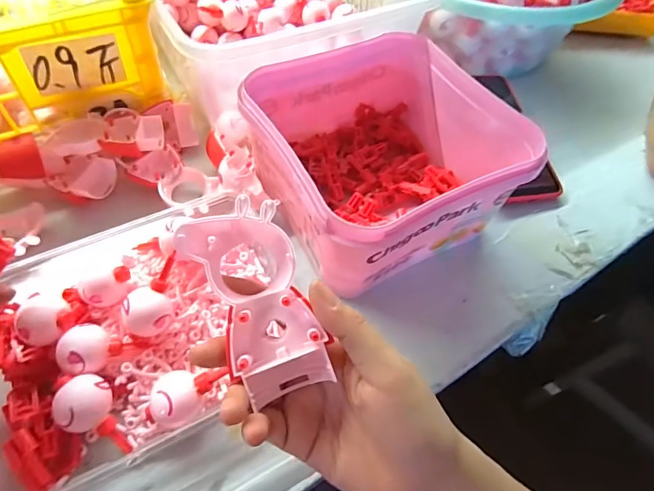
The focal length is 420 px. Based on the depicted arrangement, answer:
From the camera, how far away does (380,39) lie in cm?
39.4

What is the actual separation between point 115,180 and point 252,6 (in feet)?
0.949

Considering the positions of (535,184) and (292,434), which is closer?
(292,434)

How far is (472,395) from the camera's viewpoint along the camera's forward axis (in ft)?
3.459

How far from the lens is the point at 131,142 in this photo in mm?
375

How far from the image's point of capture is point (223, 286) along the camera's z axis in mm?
224

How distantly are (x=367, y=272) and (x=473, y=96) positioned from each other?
18.2cm

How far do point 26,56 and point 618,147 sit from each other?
611 mm

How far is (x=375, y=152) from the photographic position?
17.05 inches

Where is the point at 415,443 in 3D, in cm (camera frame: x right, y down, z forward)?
(4.1, 9.3, 20.9)

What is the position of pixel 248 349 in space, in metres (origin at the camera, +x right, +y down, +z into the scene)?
(-0.042, 0.055, 0.228)

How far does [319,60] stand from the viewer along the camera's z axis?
1.247 ft

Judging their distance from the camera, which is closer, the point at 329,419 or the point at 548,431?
the point at 329,419

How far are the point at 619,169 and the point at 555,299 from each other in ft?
0.682

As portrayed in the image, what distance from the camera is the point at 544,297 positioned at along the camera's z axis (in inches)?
14.92

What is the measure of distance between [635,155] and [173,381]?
528 mm

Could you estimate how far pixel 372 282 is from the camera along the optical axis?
35.3 cm

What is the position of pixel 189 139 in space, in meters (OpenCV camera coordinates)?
(-0.148, -0.114, 0.440)

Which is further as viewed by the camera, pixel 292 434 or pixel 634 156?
pixel 634 156

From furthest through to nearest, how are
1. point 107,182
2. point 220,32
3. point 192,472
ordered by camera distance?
point 220,32 > point 107,182 > point 192,472

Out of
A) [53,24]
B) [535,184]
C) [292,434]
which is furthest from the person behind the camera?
[535,184]

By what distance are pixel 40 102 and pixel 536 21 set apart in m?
0.520

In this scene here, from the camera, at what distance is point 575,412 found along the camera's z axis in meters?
1.019
